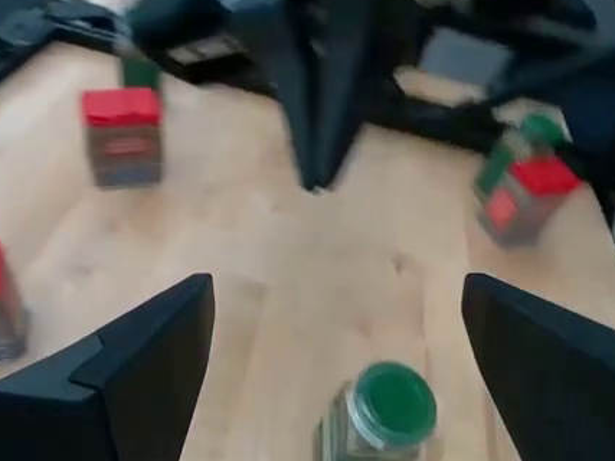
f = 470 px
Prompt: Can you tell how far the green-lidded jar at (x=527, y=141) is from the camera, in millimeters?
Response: Approximately 473 mm

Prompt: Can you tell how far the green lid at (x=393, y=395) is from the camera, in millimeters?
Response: Approximately 240 mm

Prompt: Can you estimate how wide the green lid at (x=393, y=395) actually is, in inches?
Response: Approximately 1.7 in

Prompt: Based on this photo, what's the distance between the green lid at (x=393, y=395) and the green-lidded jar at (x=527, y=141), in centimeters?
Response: Approximately 34.3 cm

